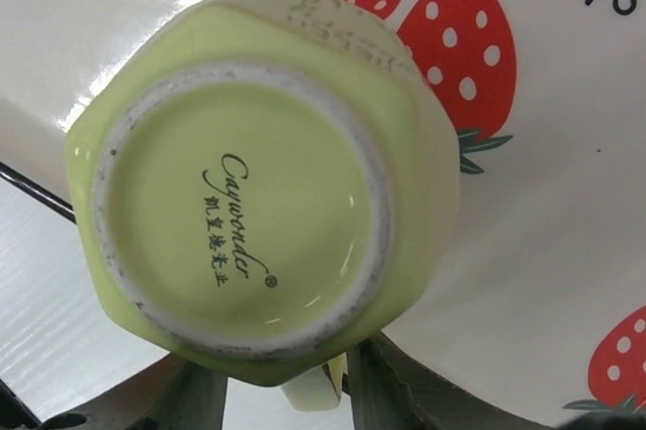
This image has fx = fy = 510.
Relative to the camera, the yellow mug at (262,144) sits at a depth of 7.5 cm.
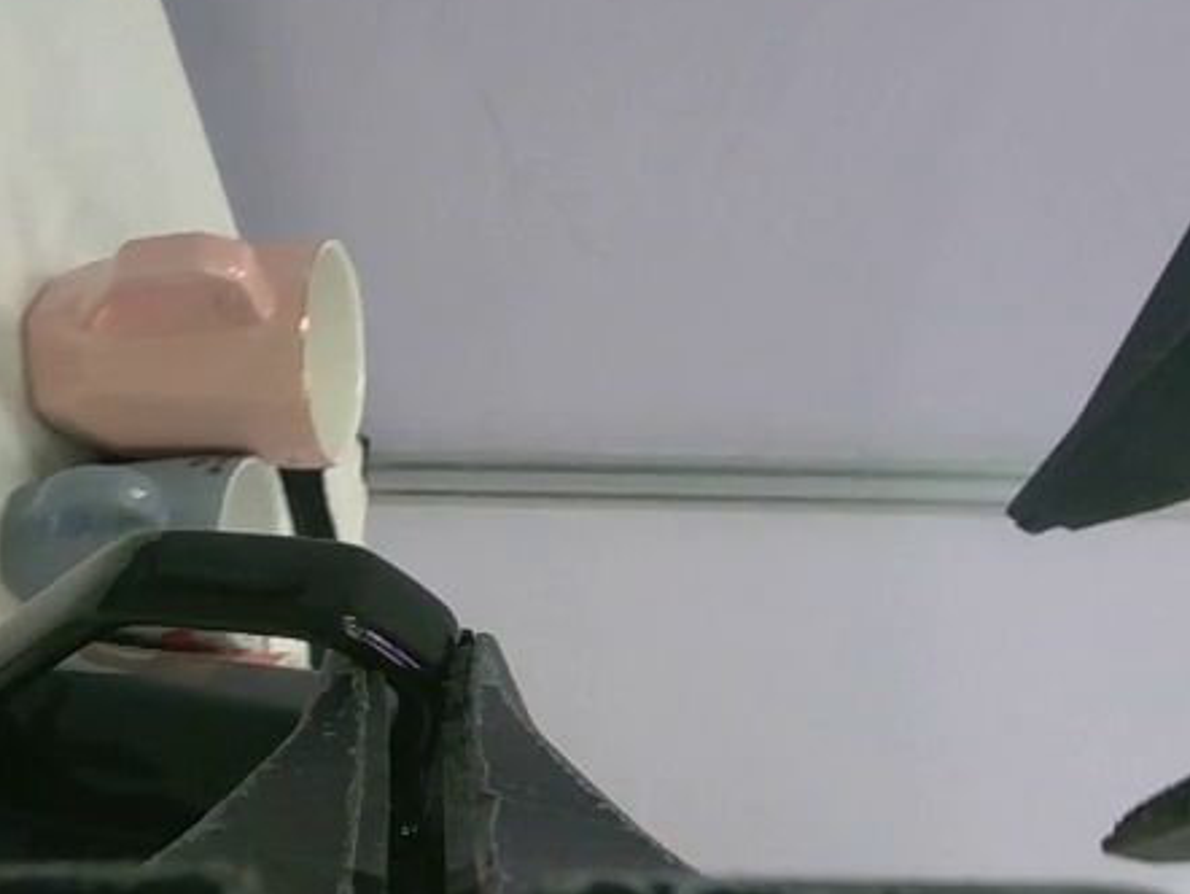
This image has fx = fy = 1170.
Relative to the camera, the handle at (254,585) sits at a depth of 13.0 cm.
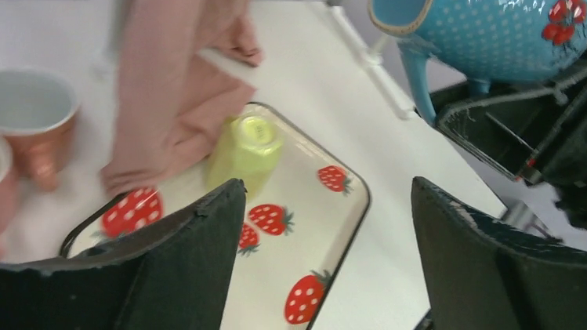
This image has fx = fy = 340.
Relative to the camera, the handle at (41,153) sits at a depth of 30.5 cm.
